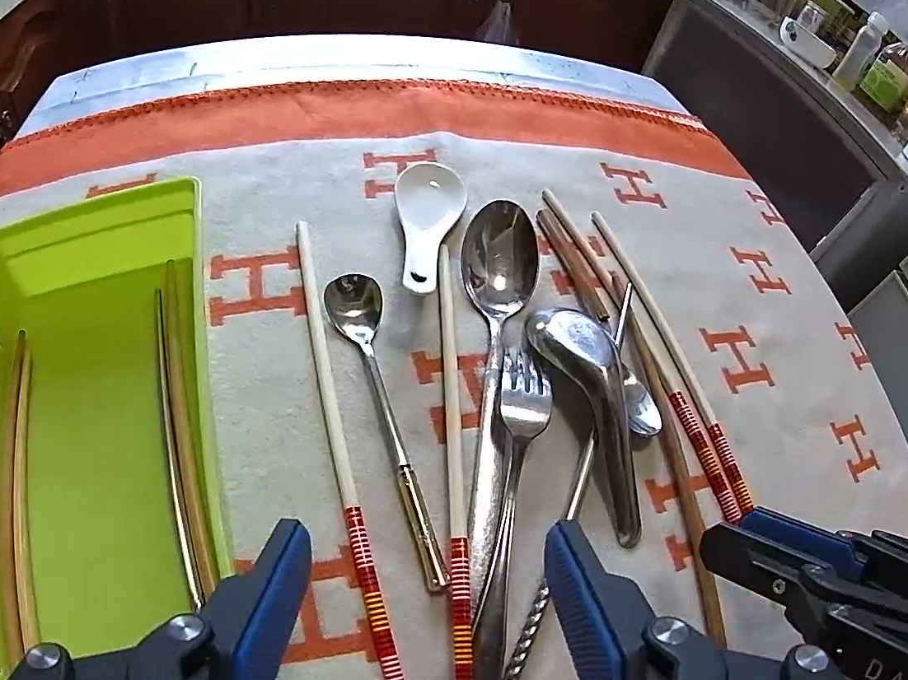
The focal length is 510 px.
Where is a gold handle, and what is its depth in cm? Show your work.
Location: (407, 483)
Edge pixels: (403, 465), (440, 592)
Span in pixels = √((440 - 403)² + (592 - 465)²) = 132 px
True span ≈ 4.9 cm
Distance from the camera = focal length × true span / span in pixels = 510 × 4.9 / 132 = 18.9 cm
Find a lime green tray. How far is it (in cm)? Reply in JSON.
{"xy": [73, 275], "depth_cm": 20.3}
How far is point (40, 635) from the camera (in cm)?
13.7
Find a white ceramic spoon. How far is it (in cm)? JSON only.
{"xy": [430, 193], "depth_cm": 26.7}
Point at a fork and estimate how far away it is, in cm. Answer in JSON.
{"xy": [526, 390], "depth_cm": 20.2}
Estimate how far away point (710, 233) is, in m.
0.317
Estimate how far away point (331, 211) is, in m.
0.256
